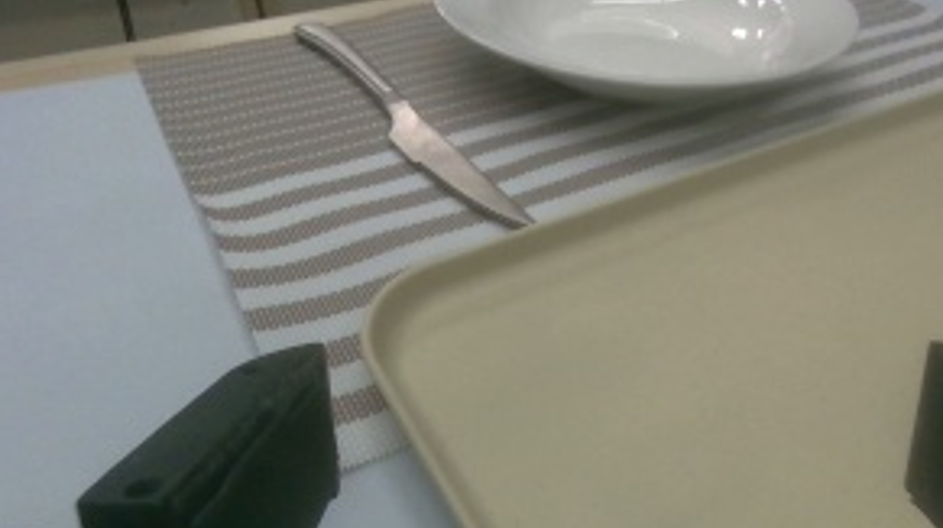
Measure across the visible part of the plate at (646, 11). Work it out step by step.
Real size ≈ 19.3 cm
Edge pixels: (448, 22), (857, 22)
Size in pixels = 857 - 448 = 409 px
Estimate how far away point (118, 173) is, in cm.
28.3
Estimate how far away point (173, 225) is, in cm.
25.9
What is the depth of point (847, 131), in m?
0.306
